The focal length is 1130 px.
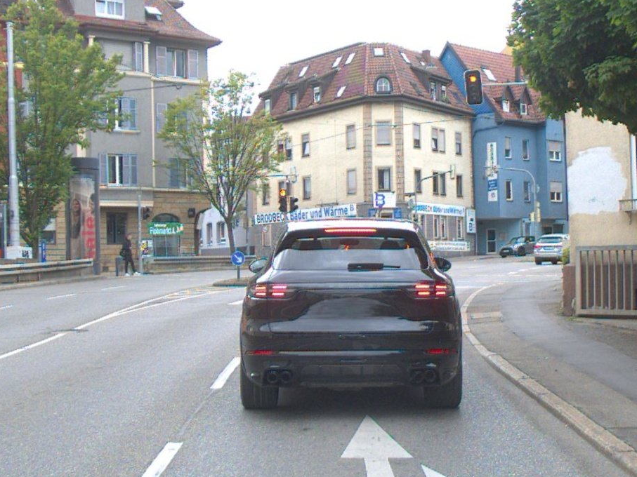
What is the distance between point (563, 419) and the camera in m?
9.21

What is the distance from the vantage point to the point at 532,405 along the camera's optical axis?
1011 cm

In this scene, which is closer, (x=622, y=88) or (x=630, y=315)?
(x=622, y=88)

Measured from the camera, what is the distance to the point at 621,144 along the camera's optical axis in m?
18.9

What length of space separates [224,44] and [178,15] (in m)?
3.50

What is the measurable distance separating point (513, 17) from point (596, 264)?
5891mm

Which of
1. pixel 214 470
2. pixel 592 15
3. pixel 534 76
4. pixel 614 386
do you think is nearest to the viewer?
pixel 214 470

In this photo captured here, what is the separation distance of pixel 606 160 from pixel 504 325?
3.20 m

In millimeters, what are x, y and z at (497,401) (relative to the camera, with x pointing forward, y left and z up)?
(10396, -1647, -1430)

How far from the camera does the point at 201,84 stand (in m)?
71.9

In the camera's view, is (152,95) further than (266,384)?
Yes

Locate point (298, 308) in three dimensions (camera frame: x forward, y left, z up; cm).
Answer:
(934, 16, -55)

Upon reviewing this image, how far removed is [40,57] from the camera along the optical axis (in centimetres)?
4240

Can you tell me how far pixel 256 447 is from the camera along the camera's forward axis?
8.43m

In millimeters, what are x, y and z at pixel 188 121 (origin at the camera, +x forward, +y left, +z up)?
(67491, 7694, 6612)

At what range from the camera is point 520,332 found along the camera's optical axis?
16978 millimetres

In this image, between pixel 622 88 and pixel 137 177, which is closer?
pixel 622 88

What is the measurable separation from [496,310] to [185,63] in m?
53.7

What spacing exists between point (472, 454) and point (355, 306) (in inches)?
67.9

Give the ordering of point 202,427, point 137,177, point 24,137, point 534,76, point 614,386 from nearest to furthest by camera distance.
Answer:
point 202,427, point 614,386, point 534,76, point 24,137, point 137,177

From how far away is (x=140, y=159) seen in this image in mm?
68511

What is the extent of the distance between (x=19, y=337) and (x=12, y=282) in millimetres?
19924

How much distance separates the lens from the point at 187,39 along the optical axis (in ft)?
232
